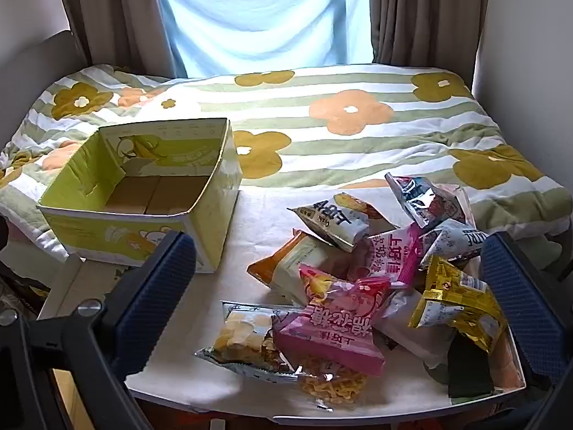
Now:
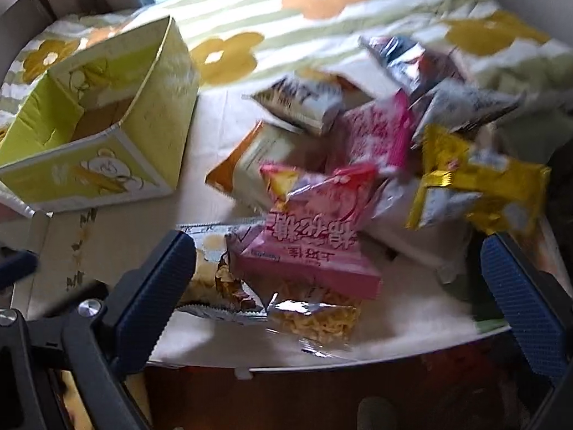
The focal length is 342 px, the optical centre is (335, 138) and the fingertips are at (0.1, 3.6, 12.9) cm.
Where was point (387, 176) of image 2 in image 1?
[396, 288]
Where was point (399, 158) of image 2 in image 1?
[407, 276]
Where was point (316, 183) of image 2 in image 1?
[346, 288]
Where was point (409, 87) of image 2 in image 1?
[421, 223]
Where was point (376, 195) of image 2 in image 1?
[387, 301]
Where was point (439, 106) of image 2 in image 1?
[442, 242]
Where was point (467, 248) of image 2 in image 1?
[449, 346]
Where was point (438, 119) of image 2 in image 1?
[440, 251]
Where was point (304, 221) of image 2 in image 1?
[336, 314]
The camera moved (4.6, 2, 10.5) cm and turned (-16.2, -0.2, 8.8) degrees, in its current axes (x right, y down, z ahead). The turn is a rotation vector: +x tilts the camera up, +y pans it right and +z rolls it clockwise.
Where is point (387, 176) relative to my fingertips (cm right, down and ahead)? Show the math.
Match in image 1: (396, 288)
Lens distortion: too large to triangulate
Estimated depth ≈ 31.0 cm
Right of the camera = (x - centre x) · depth / focal length = (387 - 335) · 31.0 / 342 = 4.7 cm
Down from the camera = (y - centre y) · depth / focal length = (176 - 138) · 31.0 / 342 = 3.4 cm
Offset = (right, down, depth) - fingertips = (4.7, 3.4, 31.0) - (0.1, 3.6, 12.9) = (4.6, -0.2, 18.1) cm
Between the fingers? no
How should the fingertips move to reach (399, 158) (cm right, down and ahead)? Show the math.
Match in image 1: (407, 276)
Lens distortion: too large to triangulate
Estimated depth ≈ 31.0 cm
Right of the camera = (x - centre x) · depth / focal length = (399 - 335) · 31.0 / 342 = 5.8 cm
Down from the camera = (y - centre y) · depth / focal length = (158 - 138) · 31.0 / 342 = 1.8 cm
Offset = (right, down, depth) - fingertips = (5.8, 1.8, 31.0) - (0.1, 3.6, 12.9) = (5.7, -1.8, 18.1) cm
Between the fingers? no
